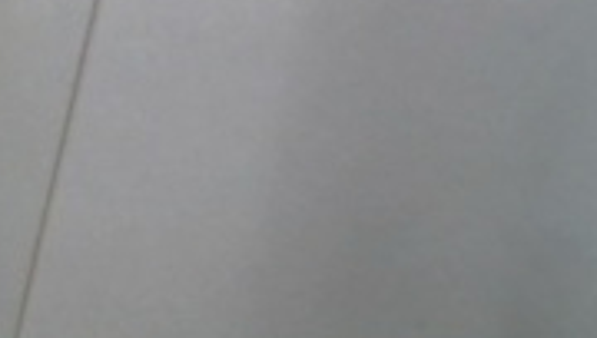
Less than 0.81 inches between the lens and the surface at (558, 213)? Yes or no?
no
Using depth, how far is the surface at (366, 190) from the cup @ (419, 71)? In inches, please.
0.3 inches
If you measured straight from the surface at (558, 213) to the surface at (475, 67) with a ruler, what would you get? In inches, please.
0.5 inches
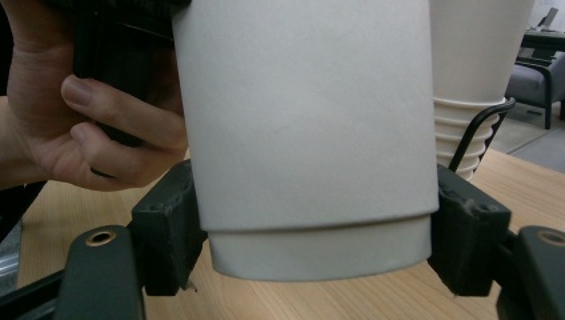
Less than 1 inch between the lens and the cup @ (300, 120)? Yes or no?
no
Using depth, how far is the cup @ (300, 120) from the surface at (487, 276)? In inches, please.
2.3 inches
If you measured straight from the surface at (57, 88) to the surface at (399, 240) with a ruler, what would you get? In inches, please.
6.9 inches
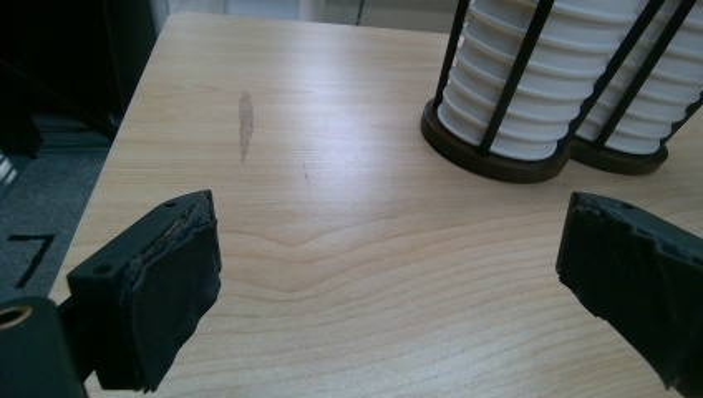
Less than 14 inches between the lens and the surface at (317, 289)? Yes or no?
yes
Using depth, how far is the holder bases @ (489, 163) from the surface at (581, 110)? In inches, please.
2.8 inches
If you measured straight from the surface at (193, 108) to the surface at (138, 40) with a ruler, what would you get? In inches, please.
48.8 inches
